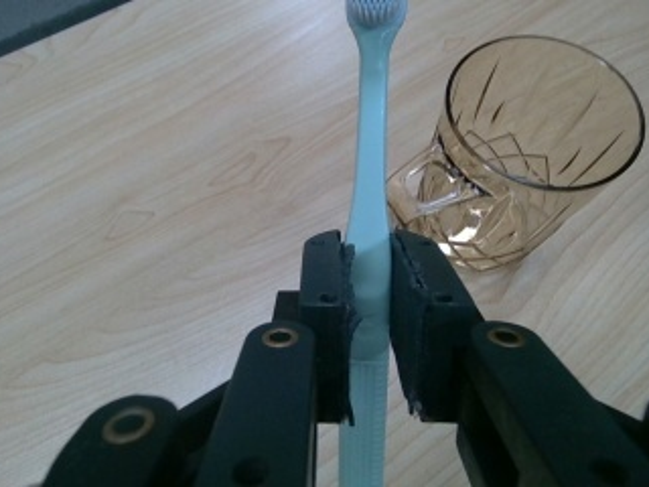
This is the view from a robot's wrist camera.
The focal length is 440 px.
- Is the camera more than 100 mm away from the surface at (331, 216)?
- yes
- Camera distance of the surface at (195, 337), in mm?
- approximately 237 mm
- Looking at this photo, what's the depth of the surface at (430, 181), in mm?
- approximately 181 mm
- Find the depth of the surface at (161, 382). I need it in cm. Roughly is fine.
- approximately 23 cm
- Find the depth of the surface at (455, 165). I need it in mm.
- approximately 177 mm
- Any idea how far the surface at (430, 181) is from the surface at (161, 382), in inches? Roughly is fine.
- approximately 7 in
